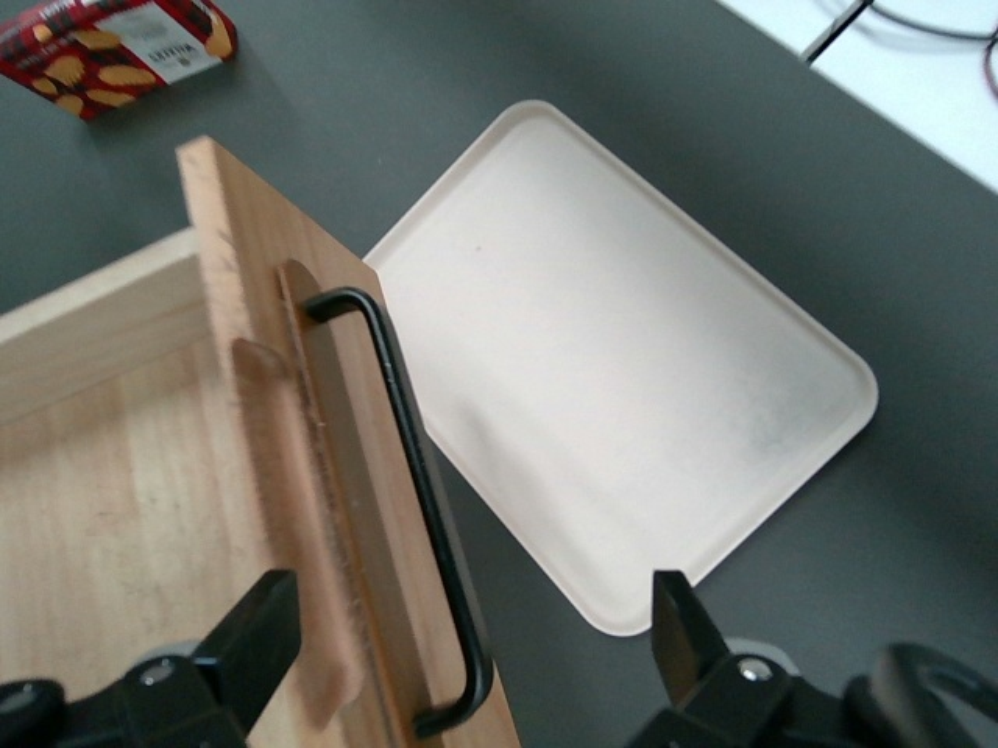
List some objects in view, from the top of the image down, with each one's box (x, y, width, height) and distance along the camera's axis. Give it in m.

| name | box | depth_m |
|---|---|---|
| red snack box | [0, 0, 237, 120] | 0.617 |
| white rectangular tray | [366, 101, 510, 535] | 0.468 |
| wooden drawer | [0, 139, 519, 609] | 0.313 |

